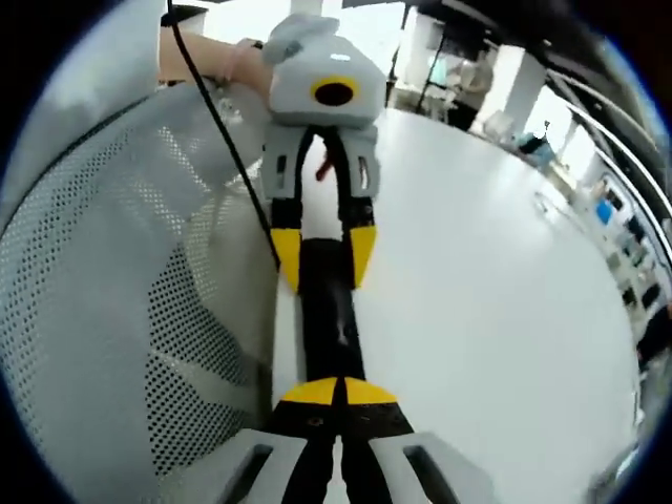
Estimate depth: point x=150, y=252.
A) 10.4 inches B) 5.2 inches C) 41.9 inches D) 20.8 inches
B) 5.2 inches
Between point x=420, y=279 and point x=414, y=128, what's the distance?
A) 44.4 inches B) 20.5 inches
B) 20.5 inches
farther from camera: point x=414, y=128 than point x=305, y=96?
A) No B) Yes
B) Yes
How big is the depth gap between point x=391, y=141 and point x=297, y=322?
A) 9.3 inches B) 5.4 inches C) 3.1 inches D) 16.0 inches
A) 9.3 inches
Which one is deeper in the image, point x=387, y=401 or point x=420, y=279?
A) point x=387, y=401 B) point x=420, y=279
B) point x=420, y=279
